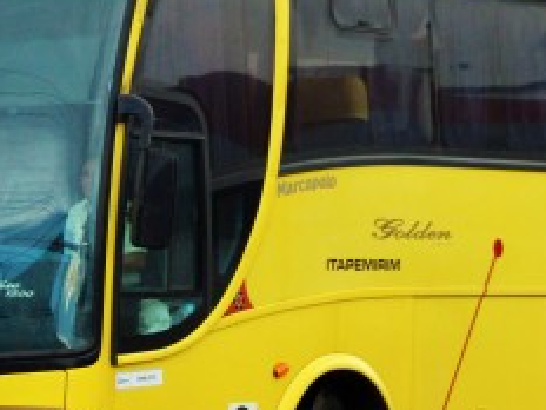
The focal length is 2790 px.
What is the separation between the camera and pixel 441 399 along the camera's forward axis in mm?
15715

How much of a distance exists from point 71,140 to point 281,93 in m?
1.61

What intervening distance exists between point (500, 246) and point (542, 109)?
3.19 ft

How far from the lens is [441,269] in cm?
1584

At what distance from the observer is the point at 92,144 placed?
13.2m

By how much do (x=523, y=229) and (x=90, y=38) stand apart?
400cm

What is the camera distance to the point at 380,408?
1520 centimetres

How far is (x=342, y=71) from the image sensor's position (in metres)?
15.1

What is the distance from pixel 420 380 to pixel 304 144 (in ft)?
5.51

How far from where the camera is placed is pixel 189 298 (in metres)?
13.7

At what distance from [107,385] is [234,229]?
1419mm

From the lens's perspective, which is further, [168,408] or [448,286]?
[448,286]

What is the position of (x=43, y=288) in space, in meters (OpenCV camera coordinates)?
(-1.07, 0.39, 13.03)

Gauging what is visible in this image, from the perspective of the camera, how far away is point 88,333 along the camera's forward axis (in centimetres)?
1299

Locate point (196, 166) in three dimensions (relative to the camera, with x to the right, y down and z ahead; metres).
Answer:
(-0.38, -0.19, 13.87)

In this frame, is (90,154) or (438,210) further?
(438,210)

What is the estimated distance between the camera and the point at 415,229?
15574 millimetres

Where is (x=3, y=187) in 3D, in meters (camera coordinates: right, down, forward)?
(-1.27, -0.08, 13.19)

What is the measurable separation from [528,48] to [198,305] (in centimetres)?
382

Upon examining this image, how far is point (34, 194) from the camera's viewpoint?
13170 millimetres
